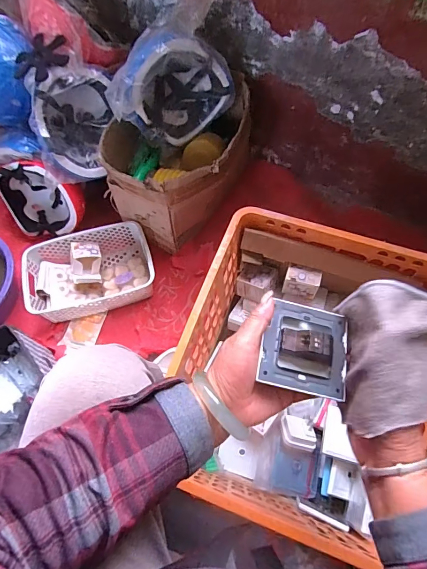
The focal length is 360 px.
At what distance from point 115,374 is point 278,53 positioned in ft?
2.46

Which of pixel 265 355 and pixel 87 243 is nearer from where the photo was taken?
pixel 265 355

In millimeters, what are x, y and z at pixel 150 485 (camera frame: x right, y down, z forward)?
(-51, 163, 293)

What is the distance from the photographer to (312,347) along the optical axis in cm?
33.2

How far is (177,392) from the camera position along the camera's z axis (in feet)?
1.07

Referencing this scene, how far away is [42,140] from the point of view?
806 millimetres

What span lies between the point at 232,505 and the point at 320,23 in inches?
32.68

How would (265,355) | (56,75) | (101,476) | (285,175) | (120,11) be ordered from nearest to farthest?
(101,476) < (265,355) < (56,75) < (120,11) < (285,175)

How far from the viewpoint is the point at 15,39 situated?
2.510 ft

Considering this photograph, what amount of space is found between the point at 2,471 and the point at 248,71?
898 mm

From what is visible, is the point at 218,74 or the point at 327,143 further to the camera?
the point at 327,143

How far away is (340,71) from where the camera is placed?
743mm

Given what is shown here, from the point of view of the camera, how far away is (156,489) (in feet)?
0.98

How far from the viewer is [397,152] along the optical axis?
33.48 inches

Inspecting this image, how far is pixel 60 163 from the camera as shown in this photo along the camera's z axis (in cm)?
83.0

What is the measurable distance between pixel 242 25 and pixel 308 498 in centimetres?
95.3

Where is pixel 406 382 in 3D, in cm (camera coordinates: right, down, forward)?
(15.3, 7.8, 28.7)

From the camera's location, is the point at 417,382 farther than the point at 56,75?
No

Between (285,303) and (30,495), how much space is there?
0.27 m

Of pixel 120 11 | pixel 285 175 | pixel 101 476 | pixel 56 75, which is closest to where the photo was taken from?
pixel 101 476

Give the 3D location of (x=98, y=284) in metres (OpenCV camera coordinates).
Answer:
(-0.288, -0.001, 0.905)

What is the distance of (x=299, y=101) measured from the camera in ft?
2.83

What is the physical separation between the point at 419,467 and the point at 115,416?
25.2 cm
